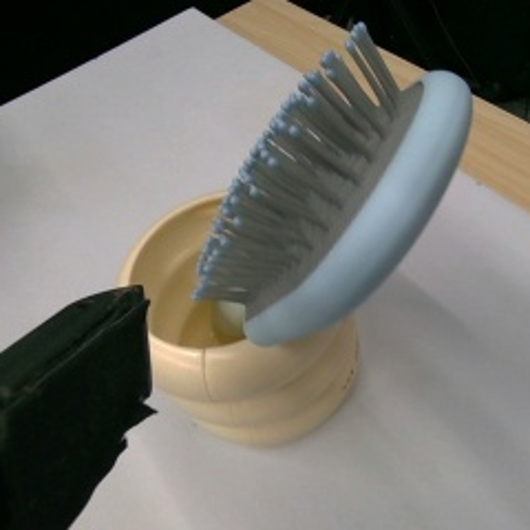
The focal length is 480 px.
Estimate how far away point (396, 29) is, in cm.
139.3
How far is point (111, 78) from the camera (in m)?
0.477
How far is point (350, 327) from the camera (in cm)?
22.7
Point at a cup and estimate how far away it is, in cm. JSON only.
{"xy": [244, 365], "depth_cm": 17.9}
